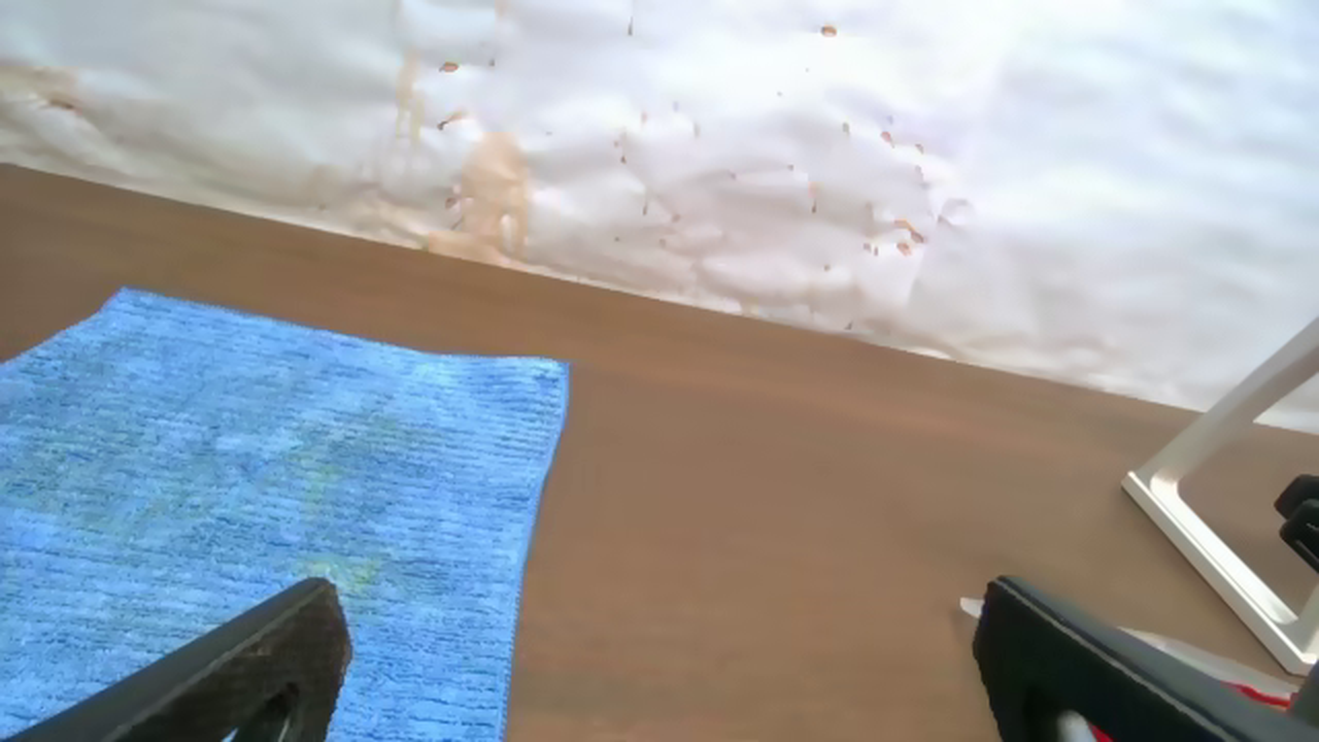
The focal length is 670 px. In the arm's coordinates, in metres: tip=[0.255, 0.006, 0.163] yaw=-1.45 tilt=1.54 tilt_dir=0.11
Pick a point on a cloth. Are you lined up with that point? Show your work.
Cloth: pixel (246, 495)
Where the gripper would land if it went straight down: below the picture
Gap right in the picture ≈ -0.167 m
Gap up in the picture ≈ 0.168 m
Picture right, in the arm's axes = (cos(yaw), sin(yaw)) = (cos(-1.45), sin(-1.45)) = (0.121, -0.993)
Picture up, in the arm's axes = (-sin(yaw), cos(yaw)) = (0.993, 0.121)
Move = gap right × picture right + gap up × picture up = -0.167 × (0.121, -0.993) + 0.168 × (0.993, 0.121) = (0.147, 0.186) m
Goal = tip + move = (0.255, 0.006) + (0.147, 0.186) = (0.402, 0.192) m
Distance to move = √(0.147² + 0.186²) = 0.237 m
Lined up (within 0.02 m)? 0.237 ≥ 0.02, so no
